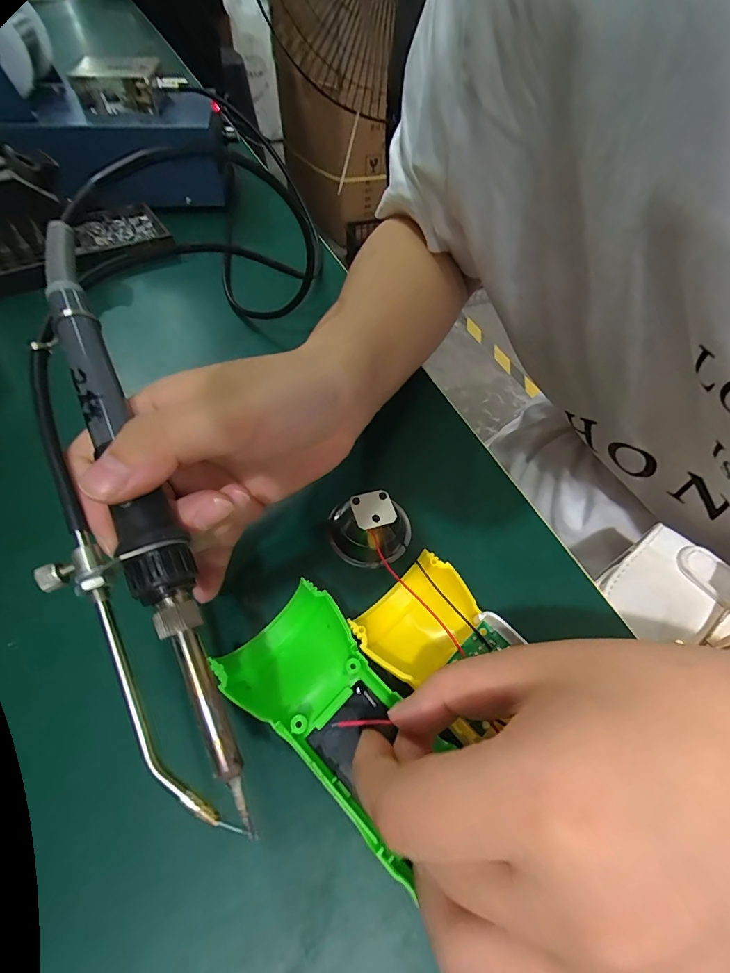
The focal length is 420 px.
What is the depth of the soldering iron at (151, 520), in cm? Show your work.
Edges: (47, 295), (248, 833)
Physical span parallel to the image plane ≈ 19.0 cm
Apparent span = √((248 - 47)² + (833 - 295)²) = 574 px
Depth = focal length · physical span / apparent span = 420 · 19.0 / 574 = 13.9 cm
